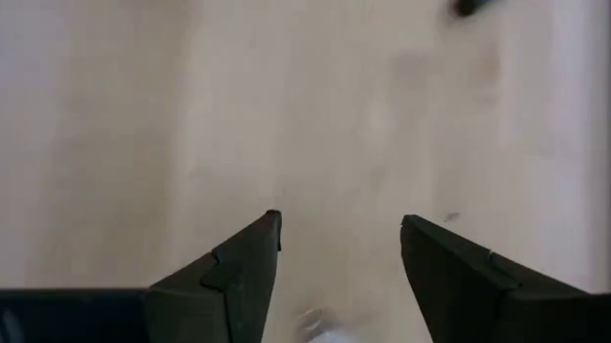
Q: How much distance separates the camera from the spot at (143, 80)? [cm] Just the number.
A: 13.7
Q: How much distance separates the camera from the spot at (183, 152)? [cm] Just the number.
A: 14.0
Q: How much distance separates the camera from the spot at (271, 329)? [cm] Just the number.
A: 14.7
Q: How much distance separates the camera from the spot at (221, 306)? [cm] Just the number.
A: 5.6
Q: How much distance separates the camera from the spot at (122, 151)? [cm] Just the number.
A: 13.3
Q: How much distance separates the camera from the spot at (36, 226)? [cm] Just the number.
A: 12.2
